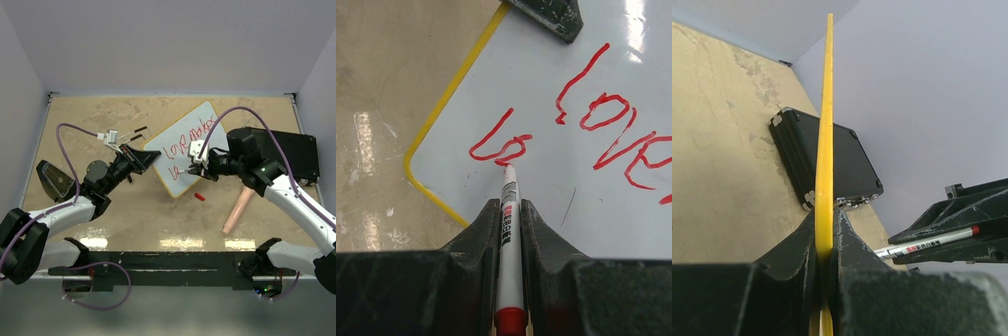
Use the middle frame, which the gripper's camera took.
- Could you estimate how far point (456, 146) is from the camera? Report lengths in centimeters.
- Around 19.3 cm
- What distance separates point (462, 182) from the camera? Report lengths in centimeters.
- Around 20.0 cm
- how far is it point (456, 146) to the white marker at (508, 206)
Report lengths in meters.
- Around 0.080 m
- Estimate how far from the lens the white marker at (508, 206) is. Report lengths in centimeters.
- Around 12.8 cm
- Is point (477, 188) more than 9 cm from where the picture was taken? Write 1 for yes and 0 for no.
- 1
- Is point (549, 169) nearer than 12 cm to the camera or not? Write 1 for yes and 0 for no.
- 0
